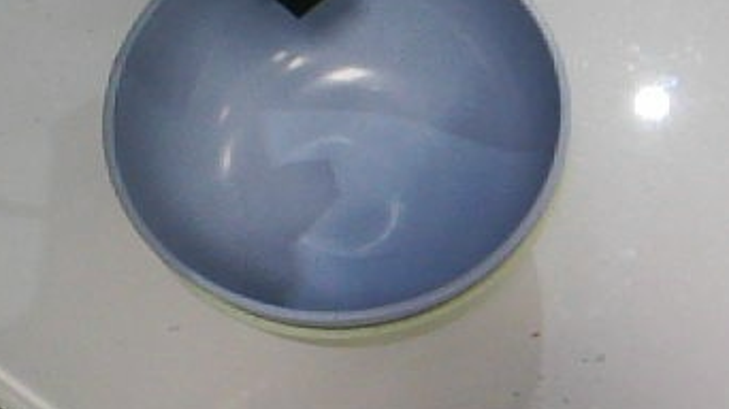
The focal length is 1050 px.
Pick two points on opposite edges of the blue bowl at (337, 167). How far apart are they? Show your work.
True size ~ 13.3 cm
Edge pixels: (120, 197), (557, 59)
Size in the image = sqrt((557 - 120)**2 + (197 - 59)**2) = 458 px
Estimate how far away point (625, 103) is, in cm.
39.3
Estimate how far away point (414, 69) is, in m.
0.365
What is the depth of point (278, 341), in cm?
35.7
